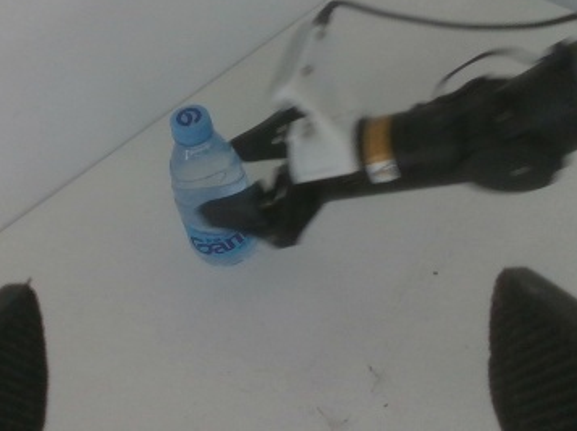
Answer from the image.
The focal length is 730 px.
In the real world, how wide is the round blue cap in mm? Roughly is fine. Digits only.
30
